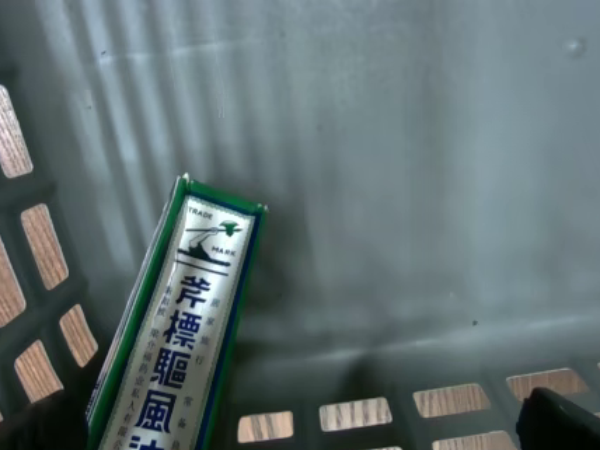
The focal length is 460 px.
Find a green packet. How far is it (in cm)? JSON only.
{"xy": [156, 393], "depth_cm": 12.2}
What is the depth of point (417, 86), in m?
0.153
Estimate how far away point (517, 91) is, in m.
0.155
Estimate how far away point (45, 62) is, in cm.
14.1
